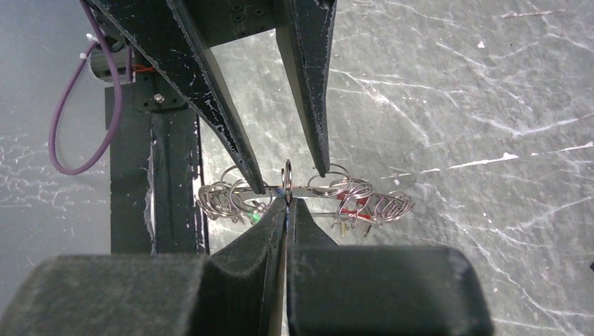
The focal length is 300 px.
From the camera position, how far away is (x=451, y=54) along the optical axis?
17.98 inches

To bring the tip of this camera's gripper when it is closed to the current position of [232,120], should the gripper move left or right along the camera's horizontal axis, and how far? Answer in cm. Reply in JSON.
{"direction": "left", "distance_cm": 2.2}

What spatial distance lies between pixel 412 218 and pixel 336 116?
0.564ft

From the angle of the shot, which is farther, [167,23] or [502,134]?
[502,134]

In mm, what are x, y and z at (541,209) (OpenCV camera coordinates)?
(318, 57, 401)

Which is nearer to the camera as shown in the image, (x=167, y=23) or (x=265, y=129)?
(x=167, y=23)

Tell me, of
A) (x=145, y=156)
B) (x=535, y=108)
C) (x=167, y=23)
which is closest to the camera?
(x=167, y=23)

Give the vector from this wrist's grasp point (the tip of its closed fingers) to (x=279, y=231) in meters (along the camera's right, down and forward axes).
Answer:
(-0.002, 0.002, -0.051)

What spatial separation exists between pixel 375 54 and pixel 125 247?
0.434 meters

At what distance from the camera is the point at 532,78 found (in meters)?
0.449

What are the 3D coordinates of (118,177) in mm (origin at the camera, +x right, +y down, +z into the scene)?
(-244, 14, 400)

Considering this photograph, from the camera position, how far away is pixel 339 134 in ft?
1.387

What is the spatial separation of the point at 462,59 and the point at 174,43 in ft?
1.548

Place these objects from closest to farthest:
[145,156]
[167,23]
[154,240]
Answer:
[167,23]
[154,240]
[145,156]

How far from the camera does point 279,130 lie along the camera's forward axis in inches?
16.68

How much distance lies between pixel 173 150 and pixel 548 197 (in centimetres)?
51.2

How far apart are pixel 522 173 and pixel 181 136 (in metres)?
0.472

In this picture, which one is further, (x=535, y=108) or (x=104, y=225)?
(x=535, y=108)

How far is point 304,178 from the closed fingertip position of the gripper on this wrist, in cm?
25.8

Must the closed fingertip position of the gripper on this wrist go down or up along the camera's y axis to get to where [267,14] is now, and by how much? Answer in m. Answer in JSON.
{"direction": "up", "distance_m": 0.090}

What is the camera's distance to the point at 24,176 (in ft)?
1.313

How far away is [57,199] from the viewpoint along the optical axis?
1.290ft

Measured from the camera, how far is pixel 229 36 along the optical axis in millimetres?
147

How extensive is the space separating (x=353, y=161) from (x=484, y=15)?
0.324 m

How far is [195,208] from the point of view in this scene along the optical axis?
39.5cm

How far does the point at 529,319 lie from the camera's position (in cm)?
36.8

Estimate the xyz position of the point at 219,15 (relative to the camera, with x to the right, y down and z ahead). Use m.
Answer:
(-0.036, -0.065, 0.131)
